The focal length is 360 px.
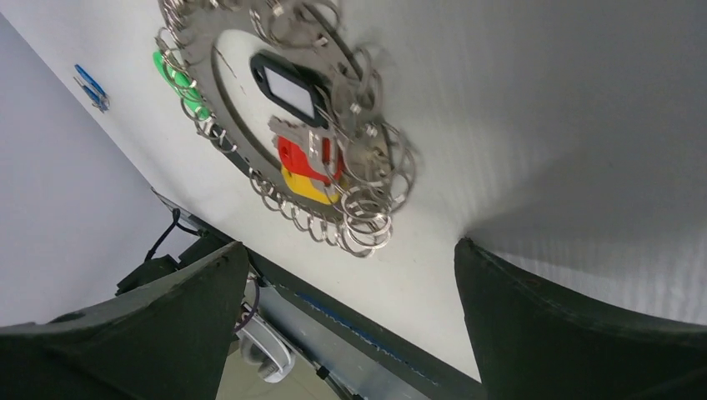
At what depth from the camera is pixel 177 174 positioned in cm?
45.9

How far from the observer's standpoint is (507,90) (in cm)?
8.9

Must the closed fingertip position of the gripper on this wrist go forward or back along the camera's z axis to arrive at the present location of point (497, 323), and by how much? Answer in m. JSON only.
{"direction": "back", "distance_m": 0.044}

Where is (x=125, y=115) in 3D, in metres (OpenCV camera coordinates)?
(-0.278, -0.107, 0.433)

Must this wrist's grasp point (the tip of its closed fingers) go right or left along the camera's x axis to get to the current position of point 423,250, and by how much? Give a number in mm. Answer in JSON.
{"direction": "right", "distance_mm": 34}

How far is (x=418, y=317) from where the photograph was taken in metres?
0.23

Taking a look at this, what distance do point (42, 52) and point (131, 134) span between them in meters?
0.23

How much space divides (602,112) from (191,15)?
0.528 ft

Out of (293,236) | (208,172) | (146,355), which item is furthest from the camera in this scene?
(208,172)

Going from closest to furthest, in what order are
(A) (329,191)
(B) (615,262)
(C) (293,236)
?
(B) (615,262) < (A) (329,191) < (C) (293,236)

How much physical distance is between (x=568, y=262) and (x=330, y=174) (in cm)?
9.6

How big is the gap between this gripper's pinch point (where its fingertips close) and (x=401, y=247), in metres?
0.04

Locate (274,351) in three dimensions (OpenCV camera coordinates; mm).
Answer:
(-187, 349, 845)

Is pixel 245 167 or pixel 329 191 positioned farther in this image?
pixel 245 167

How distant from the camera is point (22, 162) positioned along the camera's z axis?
63.2 cm

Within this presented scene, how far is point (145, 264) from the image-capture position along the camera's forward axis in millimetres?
537

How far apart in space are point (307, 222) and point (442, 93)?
0.531ft

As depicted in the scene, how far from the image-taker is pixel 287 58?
13.3 centimetres

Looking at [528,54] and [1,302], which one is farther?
[1,302]

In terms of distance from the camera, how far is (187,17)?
0.16m

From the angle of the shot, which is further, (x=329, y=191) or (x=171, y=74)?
(x=171, y=74)

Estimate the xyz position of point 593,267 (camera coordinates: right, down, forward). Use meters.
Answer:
(0.073, 0.019, 0.108)

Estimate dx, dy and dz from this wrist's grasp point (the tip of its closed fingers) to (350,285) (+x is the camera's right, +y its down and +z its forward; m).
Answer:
(-0.002, 0.047, 0.133)

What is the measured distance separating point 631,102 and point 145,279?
0.57 m

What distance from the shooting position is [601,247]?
0.333 feet

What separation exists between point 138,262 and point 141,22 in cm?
73.5

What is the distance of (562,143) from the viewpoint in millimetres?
89
